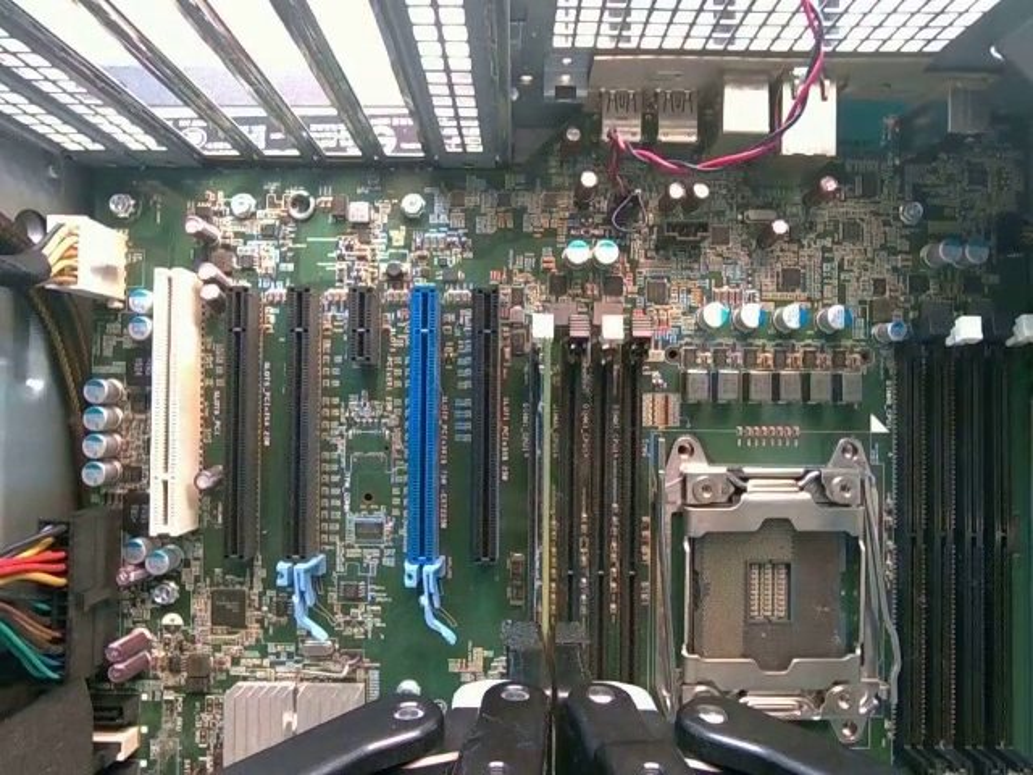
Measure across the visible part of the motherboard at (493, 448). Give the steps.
True size ≈ 30.7 cm
Endpoints: (118, 457), (1007, 436)
Apparent size = √((1007 - 118)² + (457 - 436)²) = 889 px
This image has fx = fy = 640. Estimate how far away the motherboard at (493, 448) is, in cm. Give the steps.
Distance from the camera = focal length × true size / apparent size = 640 × 30.7 / 889 = 22.1 cm
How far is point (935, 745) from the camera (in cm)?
21.2
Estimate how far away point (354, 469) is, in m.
0.218
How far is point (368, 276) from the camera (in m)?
0.219
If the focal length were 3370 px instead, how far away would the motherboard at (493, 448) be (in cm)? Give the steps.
Distance from the camera = focal length × true size / apparent size = 3370 × 30.7 / 889 = 116.4 cm
